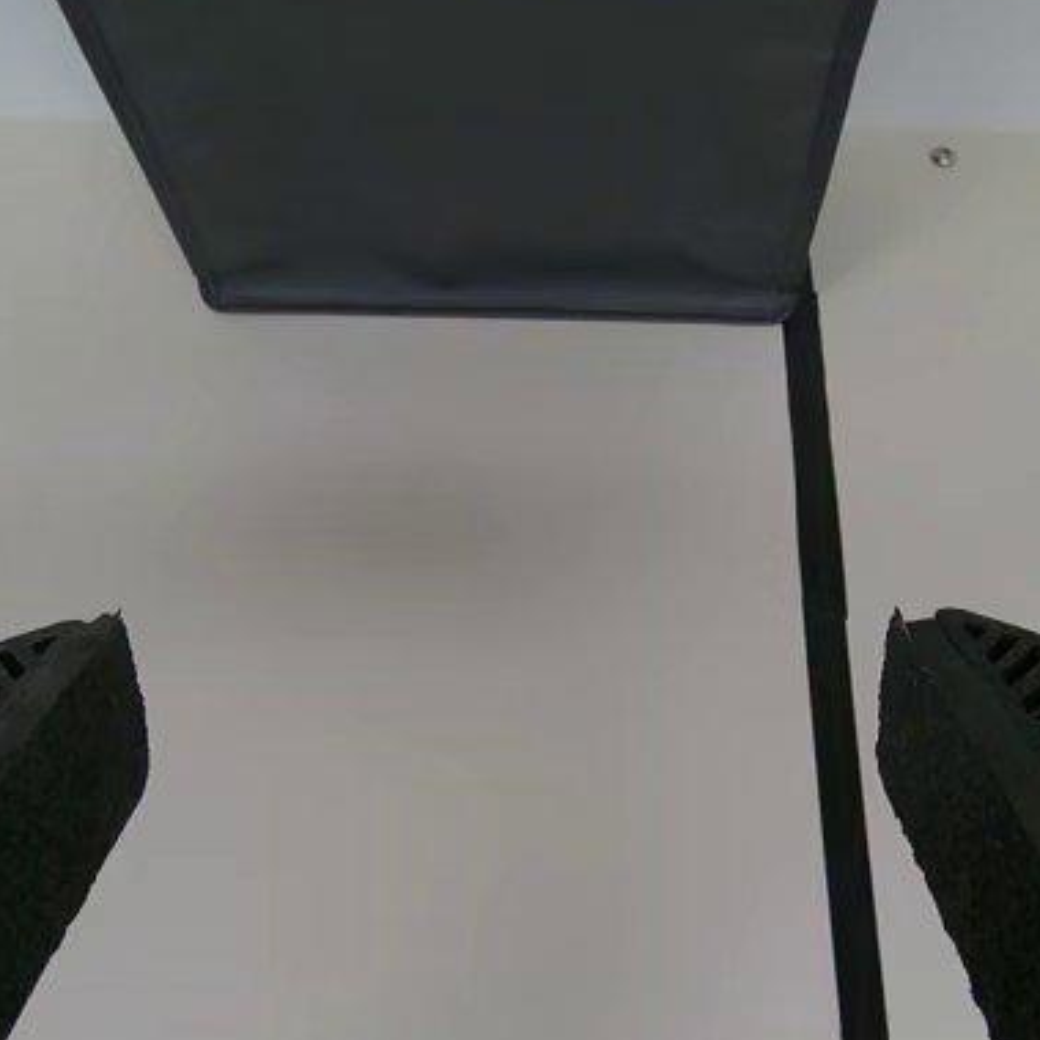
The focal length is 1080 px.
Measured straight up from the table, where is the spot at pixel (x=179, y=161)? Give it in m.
0.092
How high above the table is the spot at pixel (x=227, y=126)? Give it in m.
0.111
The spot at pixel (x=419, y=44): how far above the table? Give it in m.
0.153
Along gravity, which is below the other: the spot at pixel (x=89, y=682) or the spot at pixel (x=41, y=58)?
spot at pixel (x=41, y=58)
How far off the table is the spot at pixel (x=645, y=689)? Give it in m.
0.000
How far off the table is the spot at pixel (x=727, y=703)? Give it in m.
0.000
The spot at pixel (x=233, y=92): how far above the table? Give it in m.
0.128
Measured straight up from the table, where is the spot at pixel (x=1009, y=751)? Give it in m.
0.353
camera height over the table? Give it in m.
0.437
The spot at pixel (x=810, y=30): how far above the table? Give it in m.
0.162
